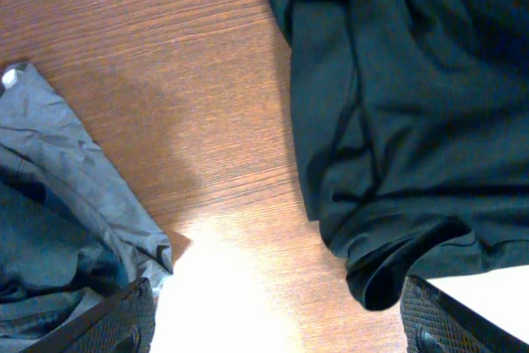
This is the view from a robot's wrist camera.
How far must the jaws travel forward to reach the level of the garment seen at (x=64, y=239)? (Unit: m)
0.135 metres forward.

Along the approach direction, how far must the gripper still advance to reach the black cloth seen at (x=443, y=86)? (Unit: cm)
I'd say 23.0 centimetres.

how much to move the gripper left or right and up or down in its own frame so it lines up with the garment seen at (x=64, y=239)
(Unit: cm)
Move 17.0 centimetres left and 8.1 centimetres down.

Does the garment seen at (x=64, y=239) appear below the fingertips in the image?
No.

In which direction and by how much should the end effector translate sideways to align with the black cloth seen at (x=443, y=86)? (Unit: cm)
Best guess: 14.9 centimetres right.

